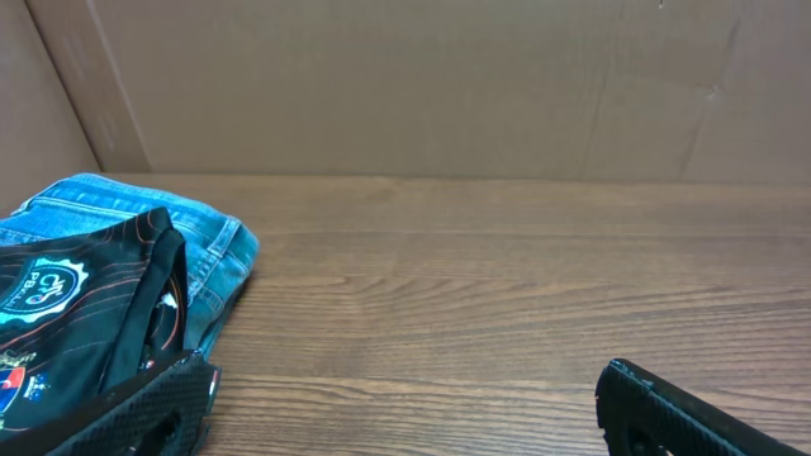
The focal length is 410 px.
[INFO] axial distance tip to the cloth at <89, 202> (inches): 9.4
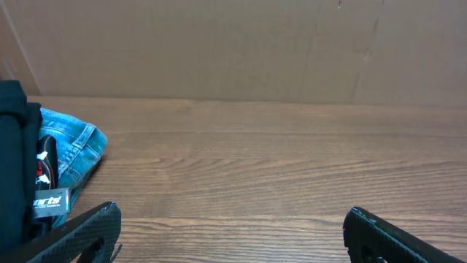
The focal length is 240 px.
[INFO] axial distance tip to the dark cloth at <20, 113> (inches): 6.4
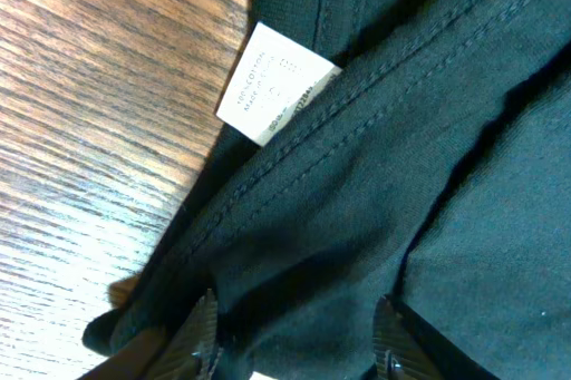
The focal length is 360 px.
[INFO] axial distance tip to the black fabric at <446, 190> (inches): 1.1
